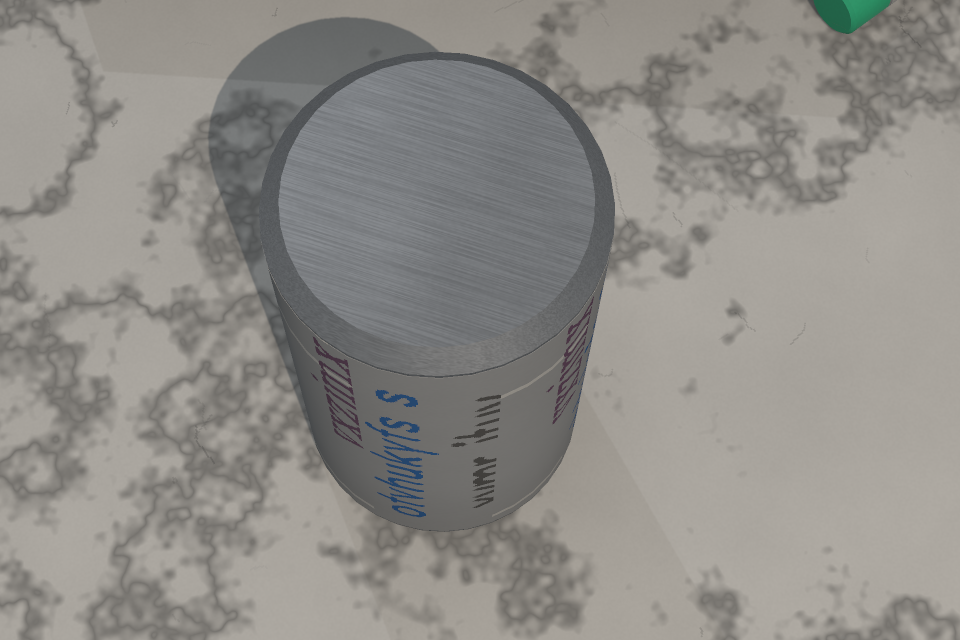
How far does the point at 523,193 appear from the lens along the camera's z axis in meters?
0.312

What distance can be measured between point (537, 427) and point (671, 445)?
0.250 feet

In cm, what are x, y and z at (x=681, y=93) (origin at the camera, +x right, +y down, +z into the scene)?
(5.4, -6.1, 45.8)

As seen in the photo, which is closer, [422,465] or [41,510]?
[422,465]

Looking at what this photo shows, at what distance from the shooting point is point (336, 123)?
31.7 cm

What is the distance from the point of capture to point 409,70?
32.1 centimetres

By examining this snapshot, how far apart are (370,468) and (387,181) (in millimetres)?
83

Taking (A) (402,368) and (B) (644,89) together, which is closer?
(A) (402,368)

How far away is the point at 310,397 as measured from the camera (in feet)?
1.182

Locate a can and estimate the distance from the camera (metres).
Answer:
[439,281], 0.305 metres

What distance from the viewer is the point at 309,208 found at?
0.310 meters

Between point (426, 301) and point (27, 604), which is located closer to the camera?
point (426, 301)

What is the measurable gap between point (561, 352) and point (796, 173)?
15.3 cm

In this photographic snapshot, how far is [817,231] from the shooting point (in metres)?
0.444

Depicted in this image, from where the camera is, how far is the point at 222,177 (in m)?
0.447

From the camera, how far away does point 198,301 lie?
1.426ft

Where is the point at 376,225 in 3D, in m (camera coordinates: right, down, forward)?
(-0.019, -0.017, 0.309)

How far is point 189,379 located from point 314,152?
0.422 feet
